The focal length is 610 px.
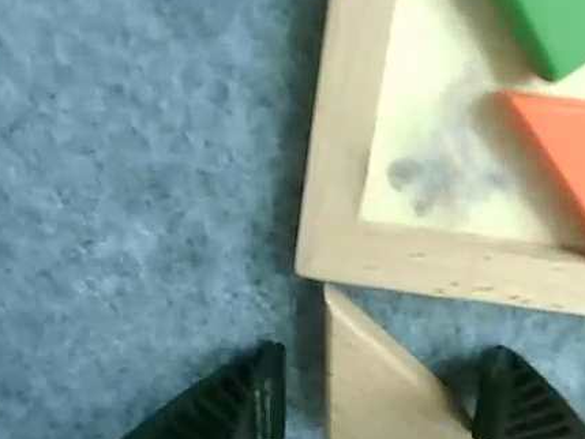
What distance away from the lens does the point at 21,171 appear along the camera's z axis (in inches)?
4.26

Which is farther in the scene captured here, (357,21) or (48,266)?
(48,266)

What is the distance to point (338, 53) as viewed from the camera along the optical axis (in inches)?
3.63

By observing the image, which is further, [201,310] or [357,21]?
[201,310]

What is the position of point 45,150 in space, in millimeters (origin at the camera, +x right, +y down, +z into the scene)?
(-41, -12, 107)

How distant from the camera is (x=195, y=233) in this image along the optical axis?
0.11 metres

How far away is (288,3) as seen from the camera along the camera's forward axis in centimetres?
9.7

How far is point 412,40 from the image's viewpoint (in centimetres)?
9.6

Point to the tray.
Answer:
[342, 98]

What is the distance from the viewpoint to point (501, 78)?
0.320 ft

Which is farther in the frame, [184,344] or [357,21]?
[184,344]

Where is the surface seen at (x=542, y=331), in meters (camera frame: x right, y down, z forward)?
(0.048, 0.022, 0.115)

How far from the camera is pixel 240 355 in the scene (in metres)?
0.12

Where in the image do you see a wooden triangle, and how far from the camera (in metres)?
(375,400), 0.112 metres

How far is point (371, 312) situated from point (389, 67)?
45mm

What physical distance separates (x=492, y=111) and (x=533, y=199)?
17mm

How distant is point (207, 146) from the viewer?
0.11 m

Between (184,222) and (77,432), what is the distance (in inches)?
2.04
